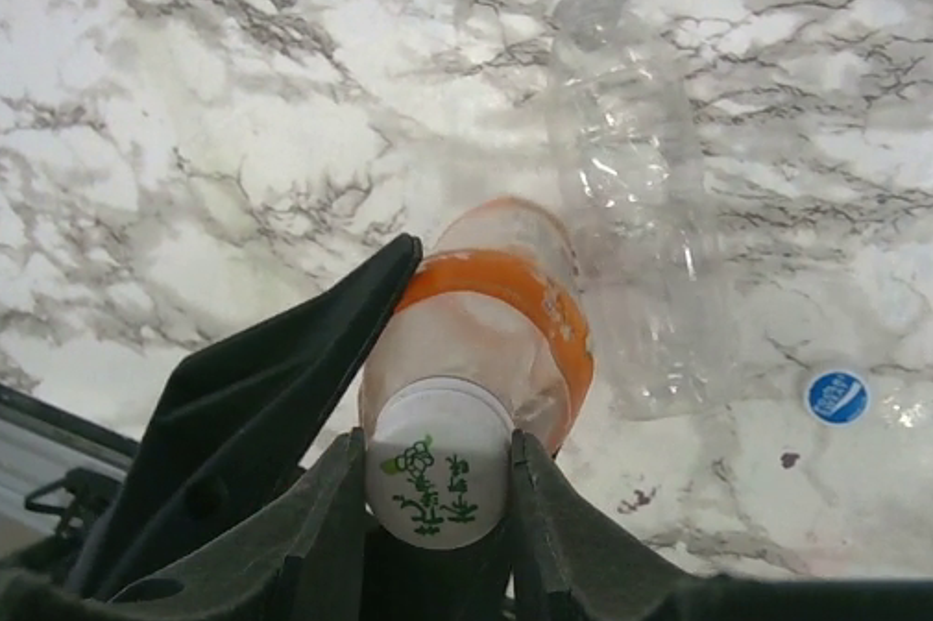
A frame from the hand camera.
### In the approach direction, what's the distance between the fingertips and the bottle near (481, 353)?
The bottle near (481, 353): 21 millimeters.

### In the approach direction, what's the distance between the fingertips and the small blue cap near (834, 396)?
The small blue cap near (834, 396): 120 millimeters.

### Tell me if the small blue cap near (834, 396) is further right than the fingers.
Yes

